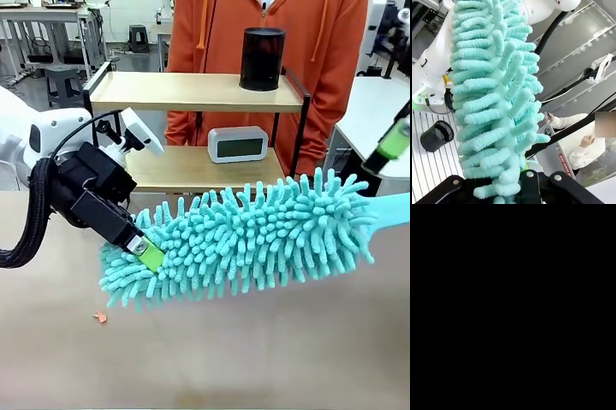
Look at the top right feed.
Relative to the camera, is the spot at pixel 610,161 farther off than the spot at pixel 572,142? yep
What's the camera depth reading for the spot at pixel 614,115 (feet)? 3.7
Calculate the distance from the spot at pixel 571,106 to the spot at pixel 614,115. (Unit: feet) 3.5
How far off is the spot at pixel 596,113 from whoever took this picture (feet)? 1.2
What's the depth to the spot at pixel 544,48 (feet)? 8.3
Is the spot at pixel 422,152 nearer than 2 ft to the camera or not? yep
